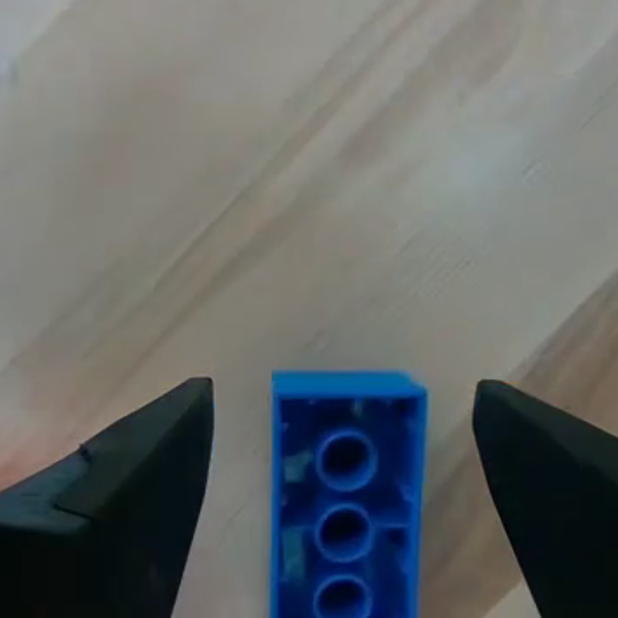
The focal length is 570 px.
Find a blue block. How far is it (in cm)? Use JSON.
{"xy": [347, 415], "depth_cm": 11.7}
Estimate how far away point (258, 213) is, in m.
0.128
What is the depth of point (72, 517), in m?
0.057
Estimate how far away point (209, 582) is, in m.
0.136
